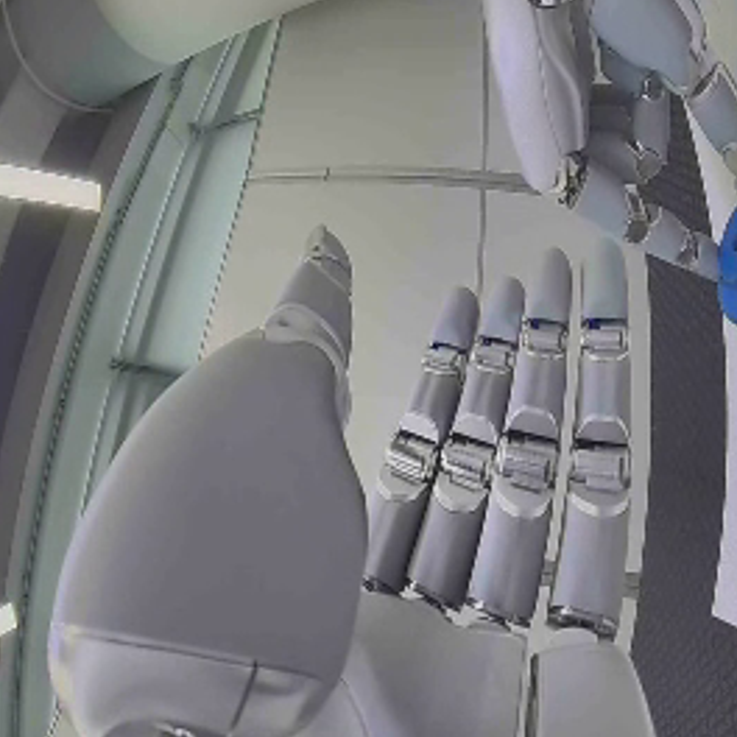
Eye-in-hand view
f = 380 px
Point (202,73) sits 1.84 metres from the camera.
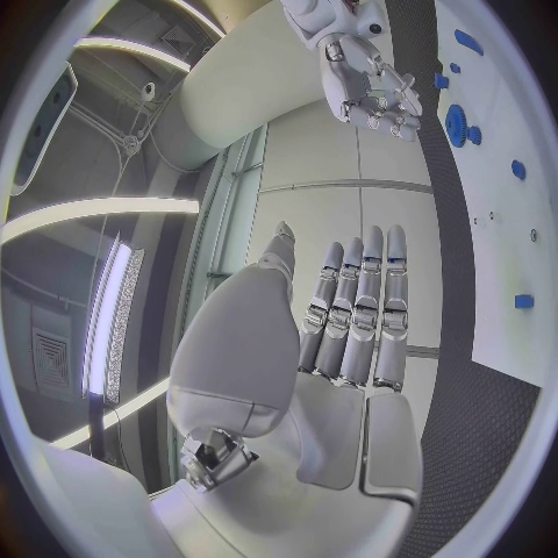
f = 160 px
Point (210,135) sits 1.34 metres from the camera.
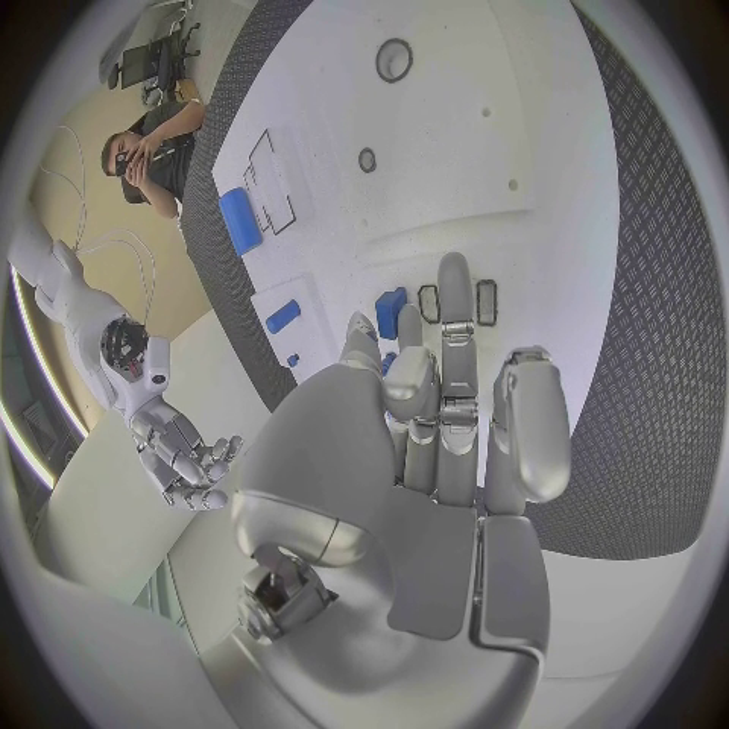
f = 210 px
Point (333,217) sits 0.14 metres from the camera.
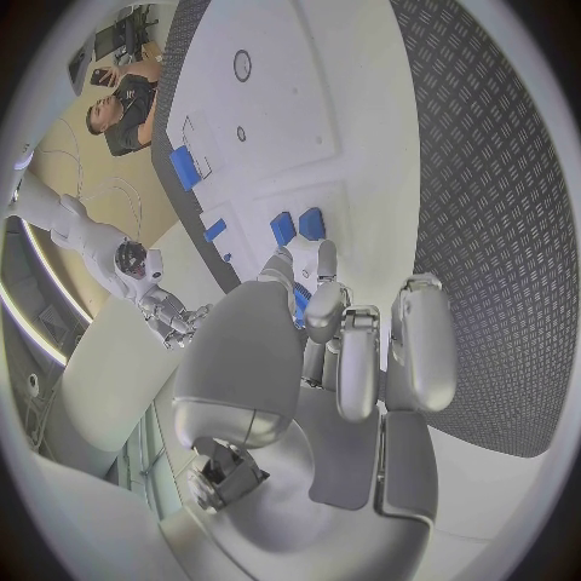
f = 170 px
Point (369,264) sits 0.13 metres from the camera.
